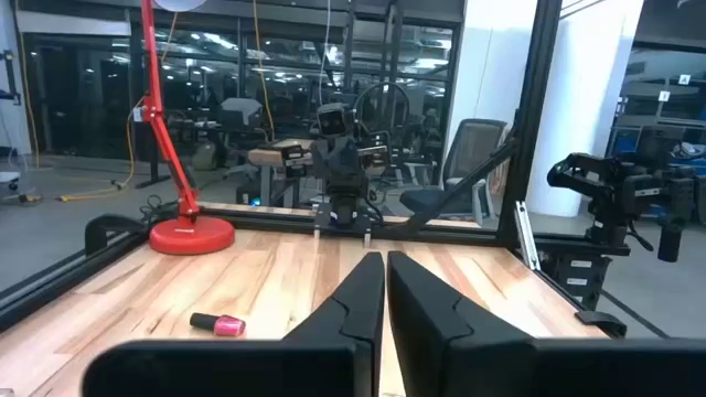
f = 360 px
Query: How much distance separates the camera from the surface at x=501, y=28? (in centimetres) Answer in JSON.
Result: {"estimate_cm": 396}
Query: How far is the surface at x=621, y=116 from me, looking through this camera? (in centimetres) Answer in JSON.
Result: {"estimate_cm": 422}
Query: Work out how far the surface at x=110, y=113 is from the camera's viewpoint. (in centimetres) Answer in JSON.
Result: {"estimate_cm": 447}
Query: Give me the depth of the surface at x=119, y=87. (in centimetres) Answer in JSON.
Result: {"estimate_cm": 443}
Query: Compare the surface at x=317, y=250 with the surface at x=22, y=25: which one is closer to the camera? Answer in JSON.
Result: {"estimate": "surface at x=317, y=250"}
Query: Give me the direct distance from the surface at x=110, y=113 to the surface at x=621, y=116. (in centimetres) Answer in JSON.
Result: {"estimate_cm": 628}
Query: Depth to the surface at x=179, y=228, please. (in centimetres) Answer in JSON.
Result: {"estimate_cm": 65}
